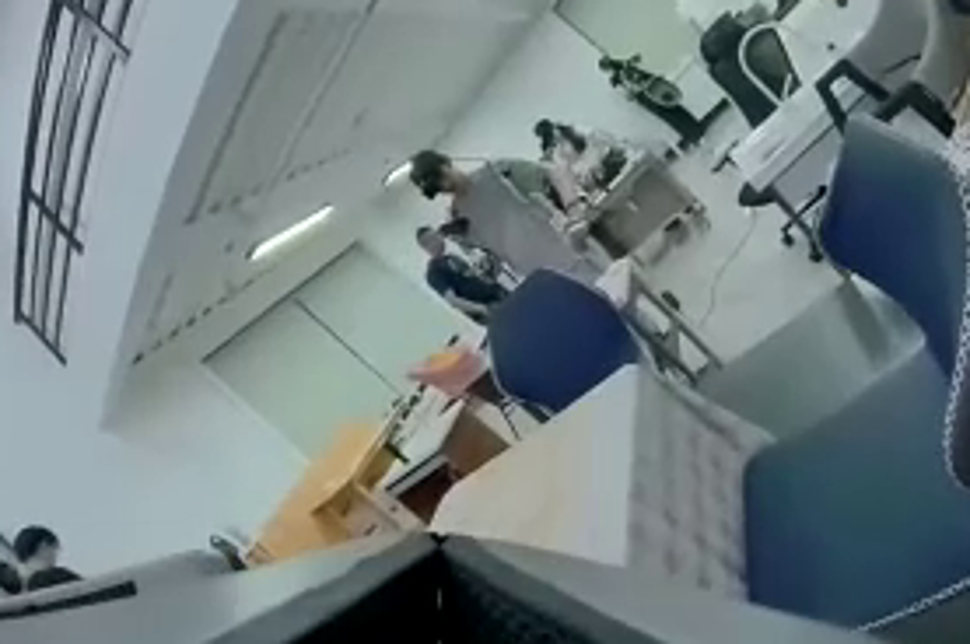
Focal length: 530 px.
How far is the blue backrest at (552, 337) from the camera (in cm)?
165.7
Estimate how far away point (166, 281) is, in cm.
379.0
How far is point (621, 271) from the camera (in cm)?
219.1
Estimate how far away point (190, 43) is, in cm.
201.9
